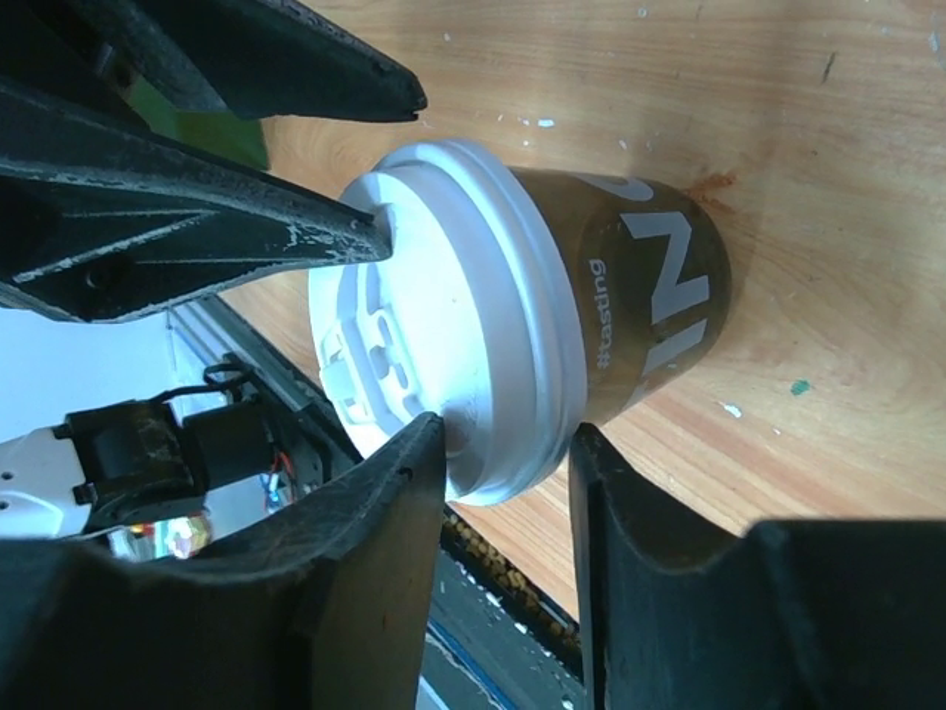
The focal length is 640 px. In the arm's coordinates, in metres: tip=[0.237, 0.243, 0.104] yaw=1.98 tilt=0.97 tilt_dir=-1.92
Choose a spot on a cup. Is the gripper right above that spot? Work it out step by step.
Cup: at (540, 306)
Where the gripper would land: (698, 360)
Gap right in the picture: about 0.021 m (as if seen from straight overhead; perspective puts the point's pixel left of the landing spot)
Gap up in the picture: about 0.032 m
Picture right, in the arm's axes = (cos(yaw), sin(yaw)) = (cos(1.98), sin(1.98)) = (-0.398, 0.917)
Picture up, in the arm's axes = (-sin(yaw), cos(yaw)) = (-0.917, -0.398)
Move = gap right * picture right + gap up * picture up = 0.021 * (-0.398, 0.917) + 0.032 * (-0.917, -0.398) = (-0.038, 0.007) m
Goal = tip + move = (0.237, 0.243) + (-0.038, 0.007) = (0.199, 0.250) m
Length of the move = sqrt((-0.038)^2 + 0.007^2) = 0.039 m
Lined up (within 0.02 m)? 0.039 >= 0.02, so no
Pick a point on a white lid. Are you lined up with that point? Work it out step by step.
White lid: at (444, 324)
Where the gripper would land: (698, 360)
Gap right in the picture: about 0.000 m
Gap up in the picture: about 0.027 m
Picture right, in the arm's axes = (cos(yaw), sin(yaw)) = (cos(1.98), sin(1.98)) = (-0.398, 0.917)
Picture up, in the arm's axes = (-sin(yaw), cos(yaw)) = (-0.917, -0.398)
Move = gap right * picture right + gap up * picture up = 0.000 * (-0.398, 0.917) + 0.027 * (-0.917, -0.398) = (-0.025, -0.011) m
Goal = tip + move = (0.237, 0.243) + (-0.025, -0.011) = (0.212, 0.232) m
Length of the move = sqrt((-0.025)^2 + (-0.011)^2) = 0.027 m
Lined up (within 0.02 m)? 0.027 >= 0.02, so no
